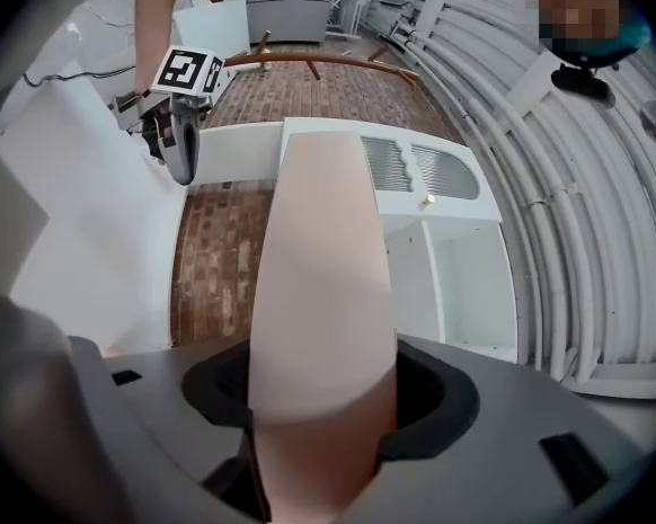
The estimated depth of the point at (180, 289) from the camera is 53 centimeters.
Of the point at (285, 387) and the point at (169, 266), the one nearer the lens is the point at (285, 387).
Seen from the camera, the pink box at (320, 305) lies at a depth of 8 centimeters.
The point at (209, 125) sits 69 centimeters from the camera.
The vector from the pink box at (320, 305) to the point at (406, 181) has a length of 40 centimeters.
